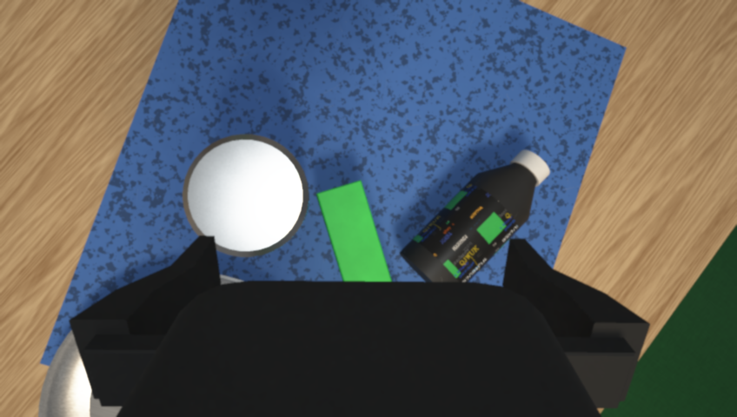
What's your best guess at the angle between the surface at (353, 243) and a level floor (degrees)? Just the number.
0

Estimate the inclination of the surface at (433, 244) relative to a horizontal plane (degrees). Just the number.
42

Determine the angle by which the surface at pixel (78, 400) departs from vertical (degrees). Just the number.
69

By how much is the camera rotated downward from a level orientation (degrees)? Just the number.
83

